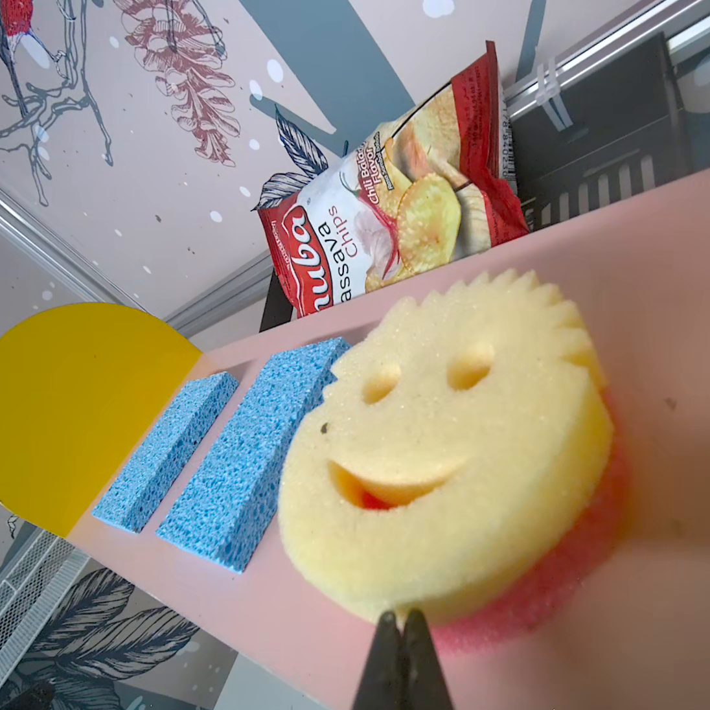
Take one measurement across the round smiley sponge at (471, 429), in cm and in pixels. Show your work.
Actual size ≈ 9.4 cm
Edges: (312, 583), (582, 323)
Size in the image = √((582 - 312)² + (583 - 323)²) = 375 px
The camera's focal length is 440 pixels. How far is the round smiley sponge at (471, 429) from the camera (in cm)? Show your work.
Distance from the camera = focal length × actual size / size in the image = 440 × 9.4 / 375 = 11.0 cm
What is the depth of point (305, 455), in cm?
14.5
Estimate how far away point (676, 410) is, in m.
0.118
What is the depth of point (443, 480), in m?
0.109
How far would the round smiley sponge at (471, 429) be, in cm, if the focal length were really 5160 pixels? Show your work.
Distance from the camera = focal length × actual size / size in the image = 5160 × 9.4 / 375 = 129.3 cm
